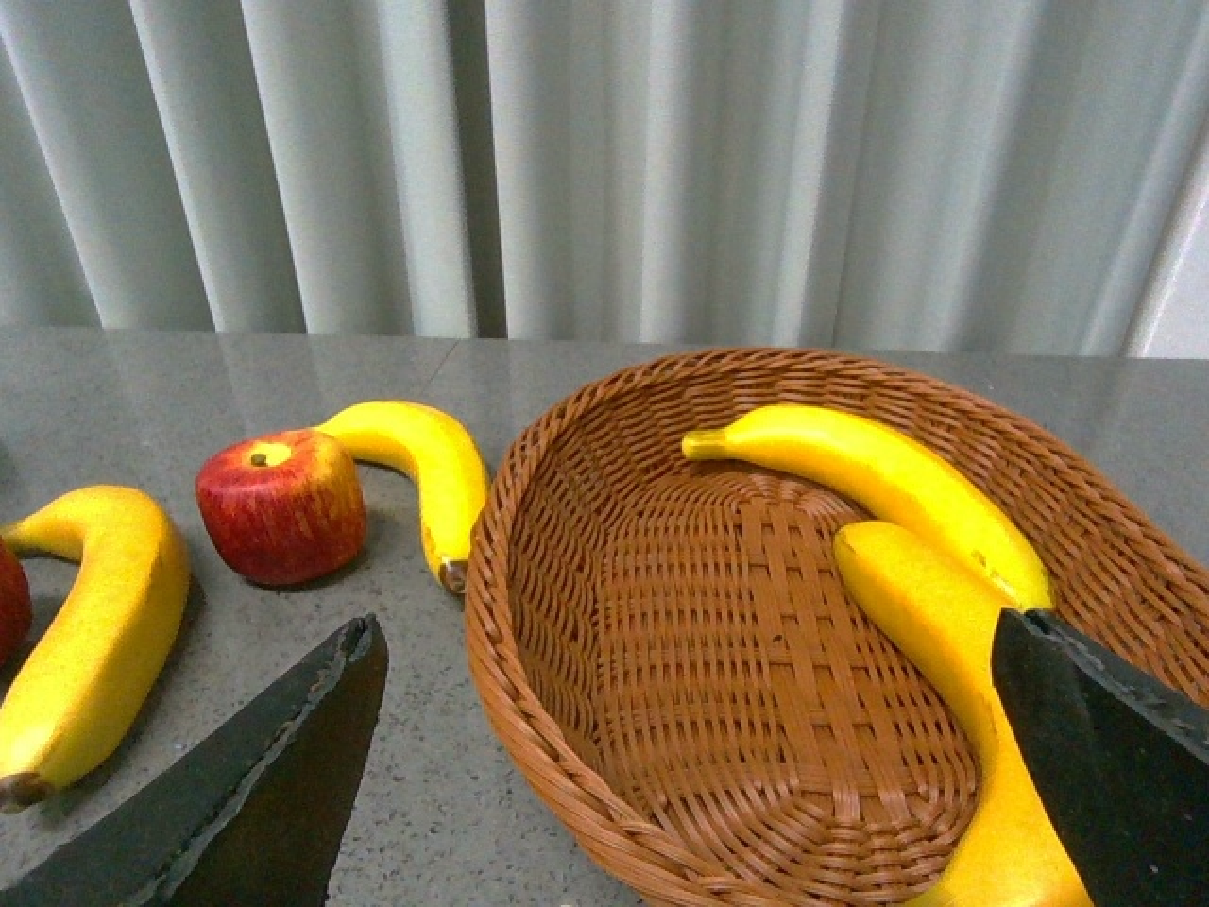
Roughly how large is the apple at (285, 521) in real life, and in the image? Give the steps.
Actual size ≈ 7.3 cm
Opposite edges: (264, 436), (301, 583)
Size in pixels = sqrt((301 - 264)^2 + (583 - 436)^2) = 152 px
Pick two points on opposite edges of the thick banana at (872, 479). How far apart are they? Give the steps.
Actual size ≈ 15.8 cm
Opposite edges: (739, 419), (1033, 552)
Size in pixels = sqrt((1033 - 739)^2 + (552 - 419)^2) = 323 px
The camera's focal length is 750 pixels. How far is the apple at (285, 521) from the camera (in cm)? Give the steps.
Distance = focal length * actual size / size in pixels = 750 * 7.3 / 152 = 36.0 cm
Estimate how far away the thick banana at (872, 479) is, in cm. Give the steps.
Distance = focal length * actual size / size in pixels = 750 * 15.8 / 323 = 36.7 cm
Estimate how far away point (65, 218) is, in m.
0.64
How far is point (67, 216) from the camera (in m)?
0.60
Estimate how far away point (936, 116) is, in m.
0.56
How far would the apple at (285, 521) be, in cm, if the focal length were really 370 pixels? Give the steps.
Distance = focal length * actual size / size in pixels = 370 * 7.3 / 152 = 17.8 cm
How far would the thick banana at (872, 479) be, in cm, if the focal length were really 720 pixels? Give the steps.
Distance = focal length * actual size / size in pixels = 720 * 15.8 / 323 = 35.2 cm
